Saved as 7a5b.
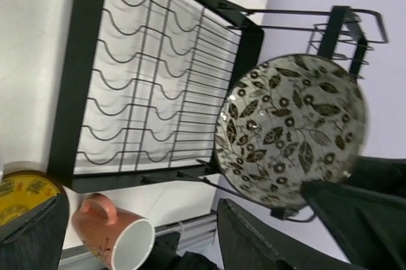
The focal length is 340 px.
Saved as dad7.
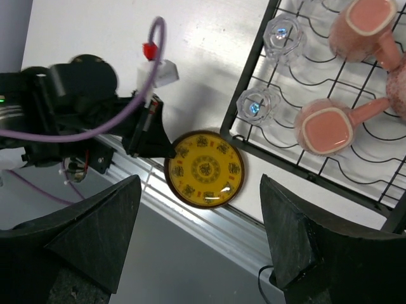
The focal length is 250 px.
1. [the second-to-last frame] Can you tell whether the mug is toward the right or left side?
Left
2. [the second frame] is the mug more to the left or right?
Right
